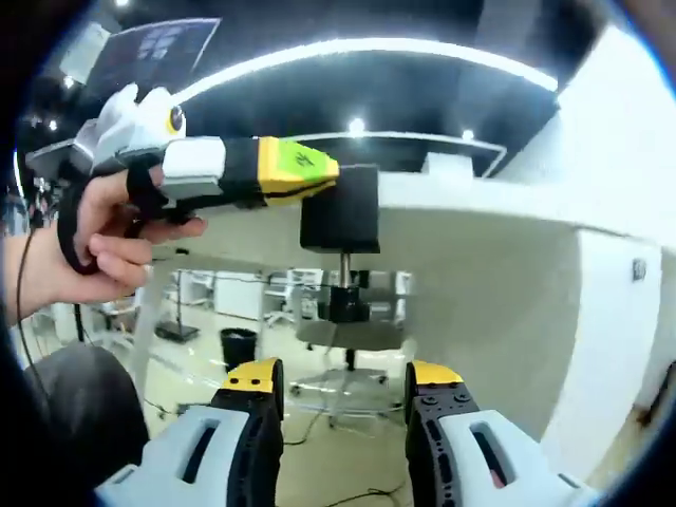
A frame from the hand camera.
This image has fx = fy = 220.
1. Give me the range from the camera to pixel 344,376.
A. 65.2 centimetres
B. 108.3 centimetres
B
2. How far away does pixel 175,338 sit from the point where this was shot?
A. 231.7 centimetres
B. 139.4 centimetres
B
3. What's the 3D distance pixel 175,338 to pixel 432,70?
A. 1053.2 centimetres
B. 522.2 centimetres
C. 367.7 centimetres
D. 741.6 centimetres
C
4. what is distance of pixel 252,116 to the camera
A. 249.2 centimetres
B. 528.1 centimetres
A
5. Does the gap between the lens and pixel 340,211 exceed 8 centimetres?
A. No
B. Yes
B
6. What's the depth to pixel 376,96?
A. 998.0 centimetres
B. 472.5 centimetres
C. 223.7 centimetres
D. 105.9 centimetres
C
